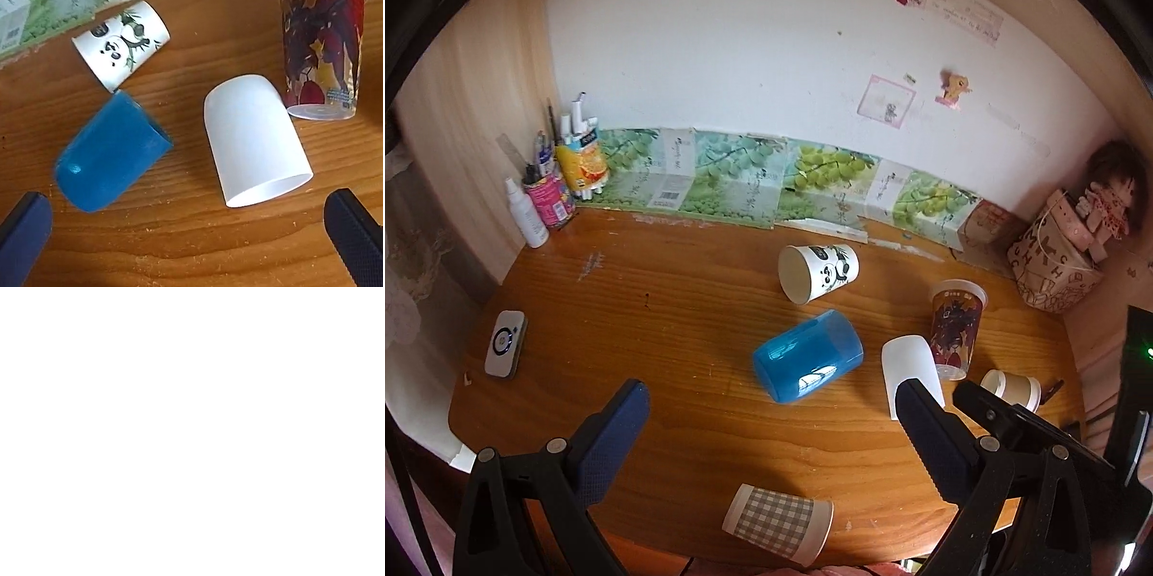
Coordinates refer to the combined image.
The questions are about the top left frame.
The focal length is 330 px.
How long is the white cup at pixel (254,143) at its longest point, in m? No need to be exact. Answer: 0.10 m
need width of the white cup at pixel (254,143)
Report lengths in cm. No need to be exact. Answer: 6 cm
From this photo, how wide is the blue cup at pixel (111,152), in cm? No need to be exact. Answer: 7 cm
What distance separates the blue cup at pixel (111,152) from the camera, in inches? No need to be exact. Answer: 10 in
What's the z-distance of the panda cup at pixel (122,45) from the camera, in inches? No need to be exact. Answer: 12 in
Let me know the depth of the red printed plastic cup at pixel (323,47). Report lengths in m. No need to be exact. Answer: 0.22 m
